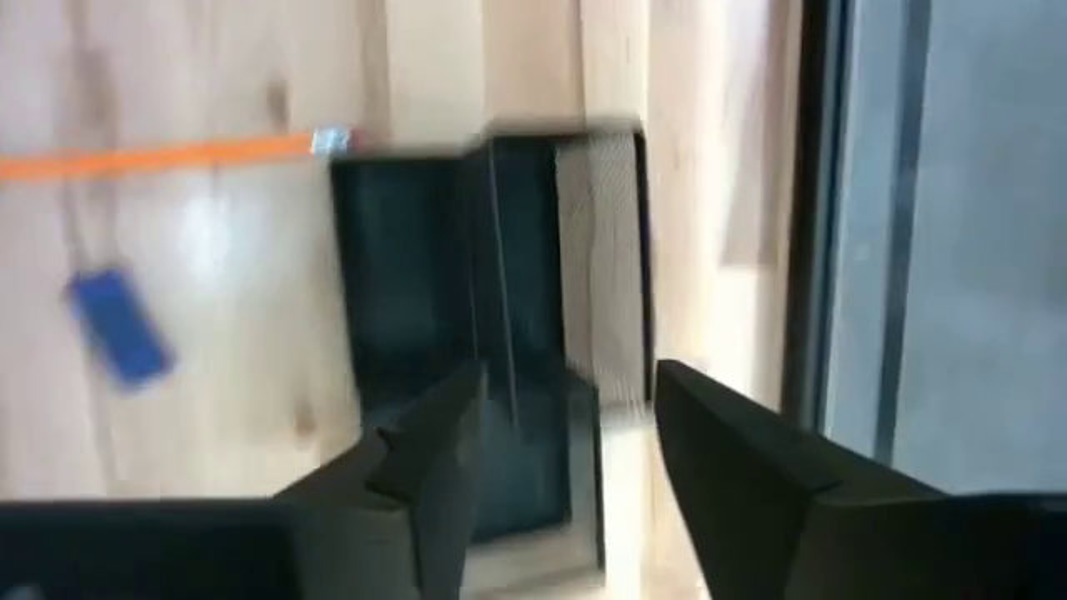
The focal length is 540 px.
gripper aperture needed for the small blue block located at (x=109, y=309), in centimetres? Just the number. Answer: 2.5
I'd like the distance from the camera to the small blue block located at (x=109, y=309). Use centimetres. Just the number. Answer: 23.9
